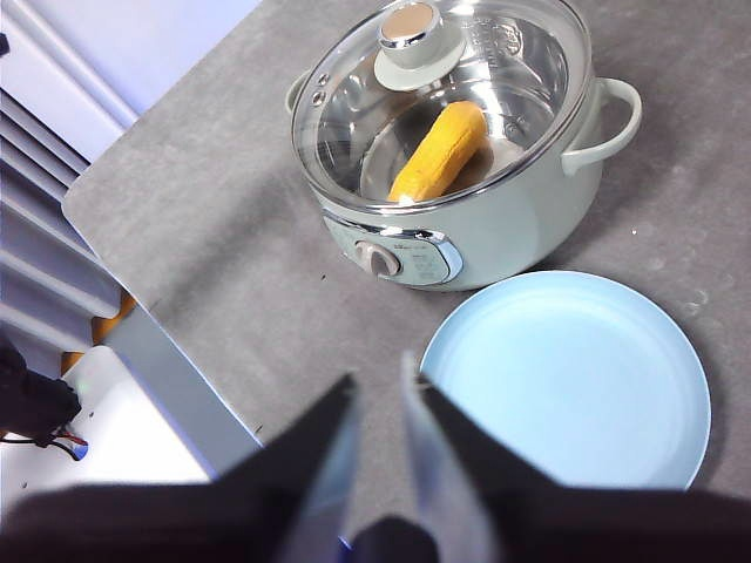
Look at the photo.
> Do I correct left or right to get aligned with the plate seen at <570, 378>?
right
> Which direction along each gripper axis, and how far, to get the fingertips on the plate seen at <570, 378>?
right: 14.0 centimetres; down: 14.0 centimetres; forward: 22.7 centimetres
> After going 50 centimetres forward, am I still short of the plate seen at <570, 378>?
no
